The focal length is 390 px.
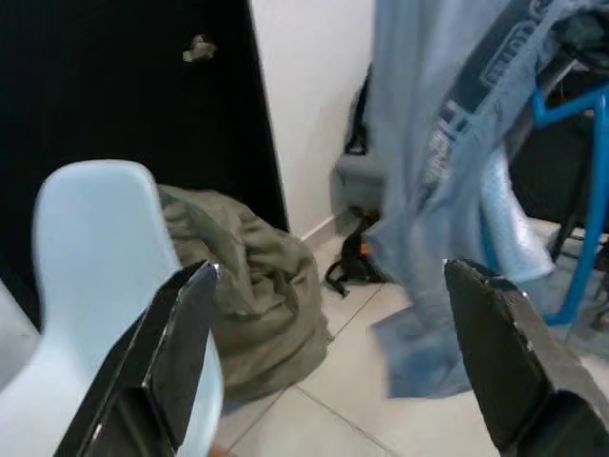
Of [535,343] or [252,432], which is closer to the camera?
[535,343]

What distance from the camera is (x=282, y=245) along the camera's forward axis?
2.940 feet

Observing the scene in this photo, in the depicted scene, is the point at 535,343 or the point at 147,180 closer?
the point at 535,343

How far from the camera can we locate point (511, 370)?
0.245ft

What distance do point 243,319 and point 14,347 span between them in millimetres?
488

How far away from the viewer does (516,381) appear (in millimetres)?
73

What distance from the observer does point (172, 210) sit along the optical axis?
2.947ft

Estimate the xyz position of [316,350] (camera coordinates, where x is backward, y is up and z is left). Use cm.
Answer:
(-103.7, -32.9, -2.4)

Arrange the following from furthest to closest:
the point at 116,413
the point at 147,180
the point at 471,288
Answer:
the point at 147,180
the point at 471,288
the point at 116,413

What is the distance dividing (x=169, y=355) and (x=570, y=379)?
2.85 inches

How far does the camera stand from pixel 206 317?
10.3 cm

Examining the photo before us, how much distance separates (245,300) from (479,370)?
2.556 ft

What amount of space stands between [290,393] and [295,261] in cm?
37.4

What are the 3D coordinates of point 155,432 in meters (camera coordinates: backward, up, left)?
(-0.072, -0.039, 0.029)

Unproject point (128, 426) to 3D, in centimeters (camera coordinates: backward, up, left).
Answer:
(-6.6, -3.4, 3.1)

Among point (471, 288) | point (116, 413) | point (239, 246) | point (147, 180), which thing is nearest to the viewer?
point (116, 413)

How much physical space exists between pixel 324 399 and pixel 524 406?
100.6 centimetres

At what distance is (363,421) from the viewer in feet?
3.072

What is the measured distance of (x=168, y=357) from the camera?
0.075 m

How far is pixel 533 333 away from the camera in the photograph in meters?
0.073

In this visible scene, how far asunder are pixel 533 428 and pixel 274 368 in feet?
3.134

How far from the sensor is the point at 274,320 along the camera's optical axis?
0.881 metres

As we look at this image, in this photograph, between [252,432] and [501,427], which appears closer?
[501,427]
